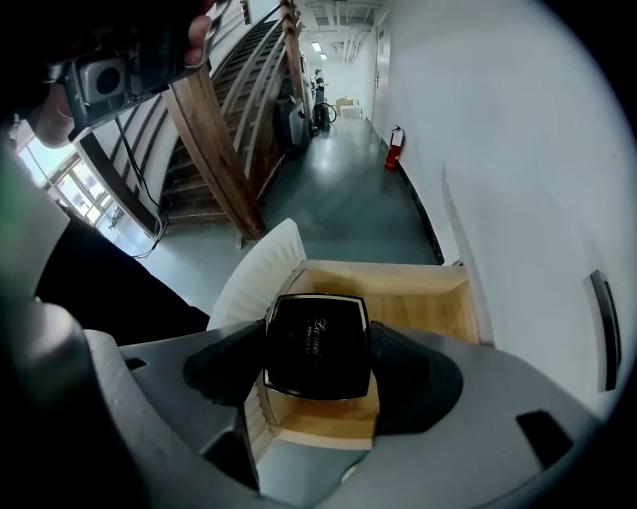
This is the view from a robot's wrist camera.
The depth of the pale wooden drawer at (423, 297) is 24.7 centimeters.
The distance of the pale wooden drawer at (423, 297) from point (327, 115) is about 373.6 centimeters.
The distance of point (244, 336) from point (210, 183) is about 84.3 centimeters.
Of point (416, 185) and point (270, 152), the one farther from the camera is point (270, 152).
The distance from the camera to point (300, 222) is 112.7 centimeters.
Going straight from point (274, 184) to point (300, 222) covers 62.9 centimeters.
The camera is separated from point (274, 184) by 141.3 centimeters.
